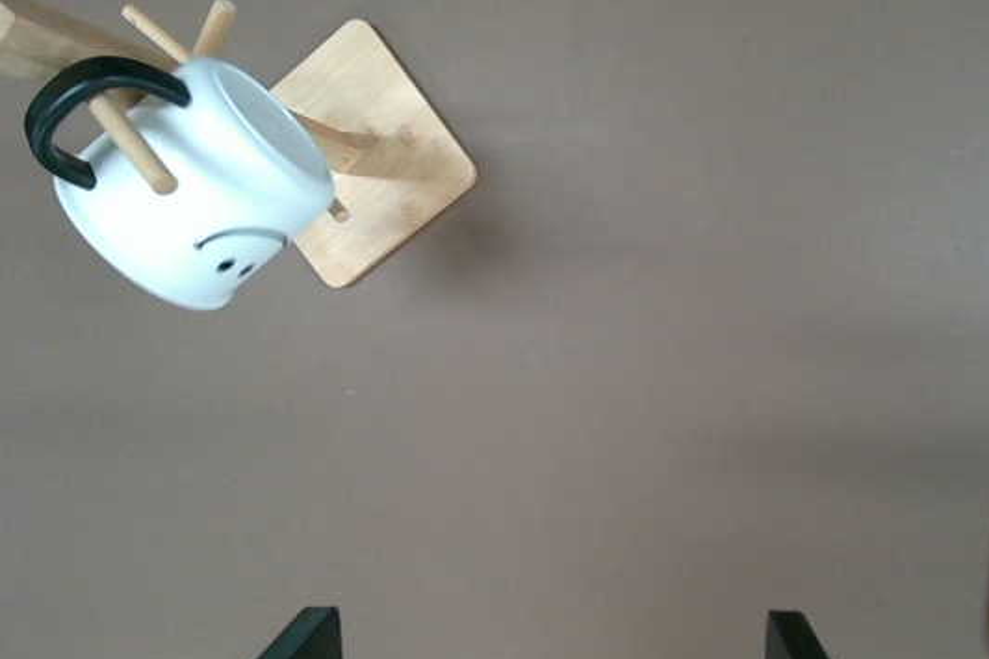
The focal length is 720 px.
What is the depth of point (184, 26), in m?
0.595
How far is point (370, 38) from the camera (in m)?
0.576
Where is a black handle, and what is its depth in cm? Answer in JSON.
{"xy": [88, 77], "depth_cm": 27.8}
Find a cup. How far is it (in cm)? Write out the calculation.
Pixel: (249, 169)
Endpoints: (88, 238), (255, 82)
Size in the image = sqrt((255 - 88)^2 + (238 - 82)^2) = 229 px
Actual size: about 9.9 cm
Distance = focal length * actual size / size in the image = 720 * 9.9 / 229 = 31.1 cm
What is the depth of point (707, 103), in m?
0.572
